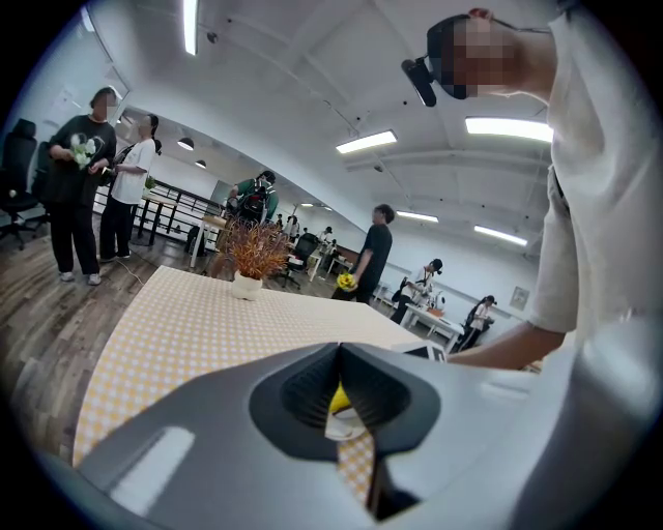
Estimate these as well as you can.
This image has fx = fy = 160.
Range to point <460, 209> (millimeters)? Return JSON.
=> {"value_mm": 3165}
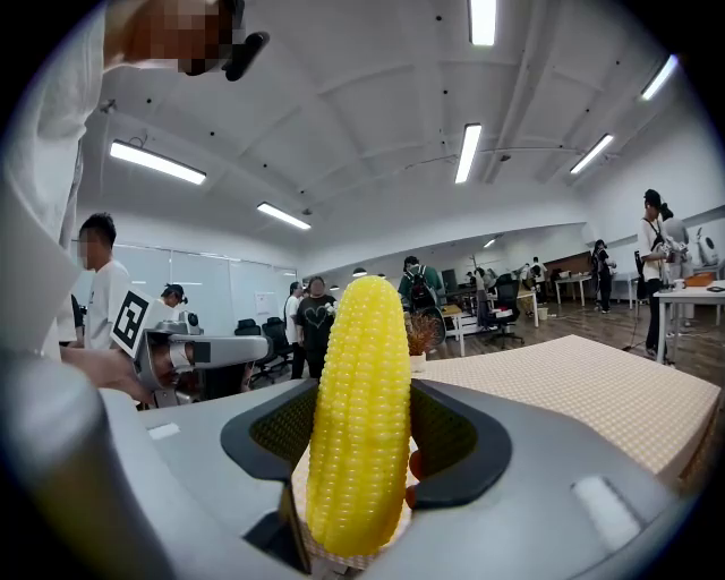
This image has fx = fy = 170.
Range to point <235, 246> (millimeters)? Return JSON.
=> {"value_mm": 2902}
